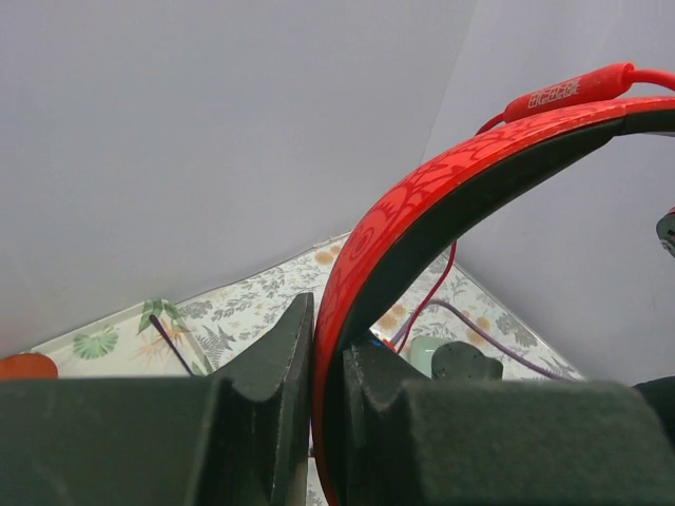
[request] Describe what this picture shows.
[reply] A gripper's dark fingers hold a curved red band with a black inner side, above a leaf-patterned surface with a few objects and cables on it, against plain pale walls.
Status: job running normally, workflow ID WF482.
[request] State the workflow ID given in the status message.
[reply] The workflow ID is WF482.
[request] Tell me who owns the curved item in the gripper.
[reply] Can't tell from the photo.
[request] Find which of the headband seen at 422,190 and the point at 281,202 lies farther from the camera. Tell me briefly.
[reply] Farther: the point at 281,202
